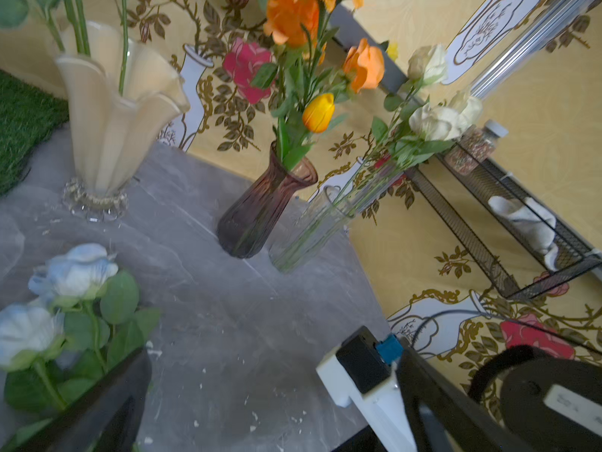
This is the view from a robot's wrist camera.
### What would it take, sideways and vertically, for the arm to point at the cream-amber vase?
6.8 inches left and 1.9 inches up

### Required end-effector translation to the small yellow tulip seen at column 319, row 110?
2.3 inches right, 2.4 inches up and 10.3 inches forward

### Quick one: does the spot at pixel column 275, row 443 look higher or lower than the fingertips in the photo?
lower

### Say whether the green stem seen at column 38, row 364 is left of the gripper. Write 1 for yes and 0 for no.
1

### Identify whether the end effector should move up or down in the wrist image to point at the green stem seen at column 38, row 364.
down

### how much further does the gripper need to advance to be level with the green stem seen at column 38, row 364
3.8 inches

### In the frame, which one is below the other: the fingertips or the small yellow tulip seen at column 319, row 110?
the fingertips

